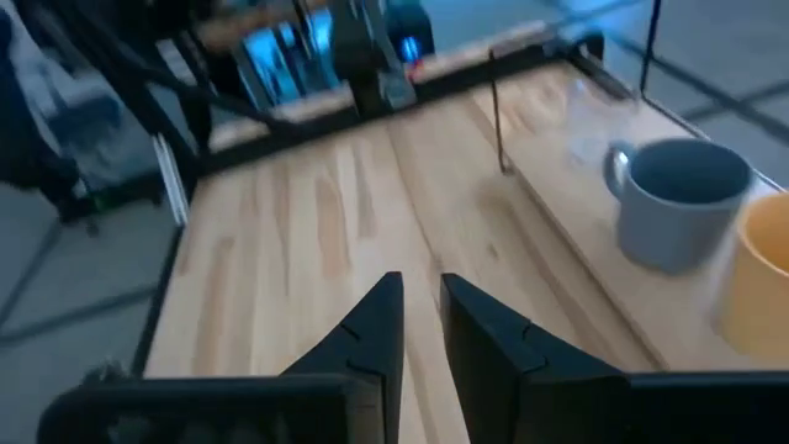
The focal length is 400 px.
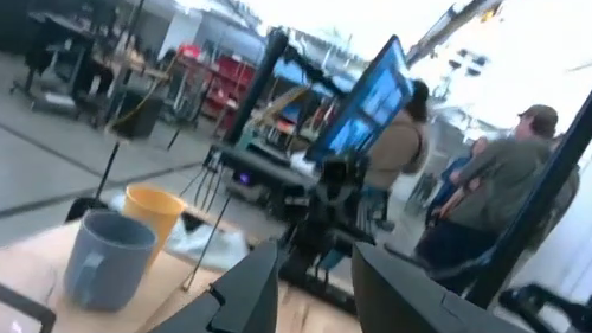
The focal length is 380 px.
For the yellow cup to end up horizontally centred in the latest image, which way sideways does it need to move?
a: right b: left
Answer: a: right
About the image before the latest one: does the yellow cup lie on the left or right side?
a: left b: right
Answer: b: right
